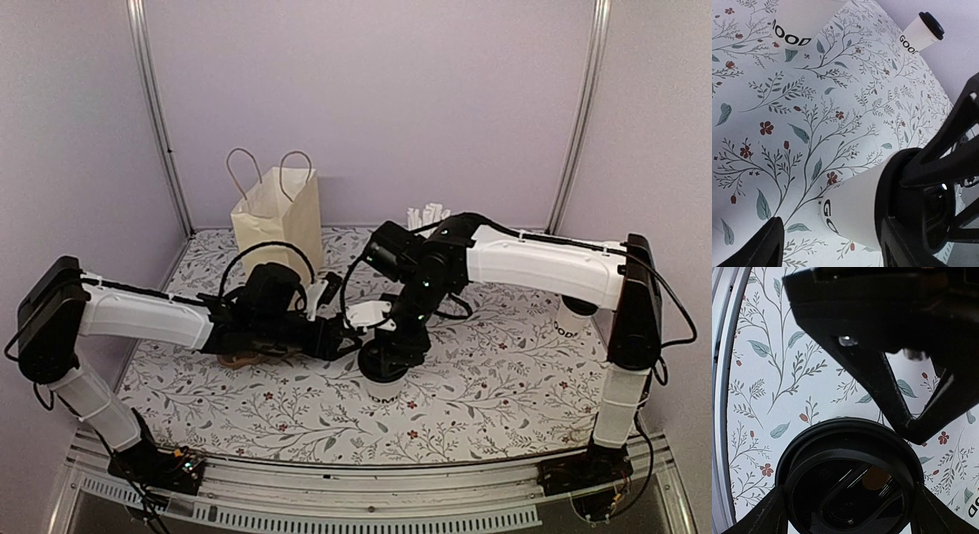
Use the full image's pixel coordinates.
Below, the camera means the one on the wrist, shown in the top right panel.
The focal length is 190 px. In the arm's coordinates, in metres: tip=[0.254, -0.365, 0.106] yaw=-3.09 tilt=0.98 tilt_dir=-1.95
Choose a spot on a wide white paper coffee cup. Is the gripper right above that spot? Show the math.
Wide white paper coffee cup: at (850, 214)
Spot straight below the gripper: (780, 216)
Gap right in the picture ≈ 0.033 m
Gap up in the picture ≈ 0.006 m
Picture right, in the arm's axes = (cos(yaw), sin(yaw)) = (cos(-3.09), sin(-3.09)) = (-0.999, -0.052)
Picture up, in the arm's axes = (-sin(yaw), cos(yaw)) = (0.052, -0.999)
Move = gap right × picture right + gap up × picture up = 0.033 × (-0.999, -0.052) + 0.006 × (0.052, -0.999) = (-0.033, -0.008) m
Target = tip + move = (0.254, -0.365) + (-0.033, -0.008) = (0.221, -0.373) m
Length of the move = √((-0.033)² + (-0.008)²) = 0.034 m
Lined up (within 0.02 m)? 0.034 ≥ 0.02, so no
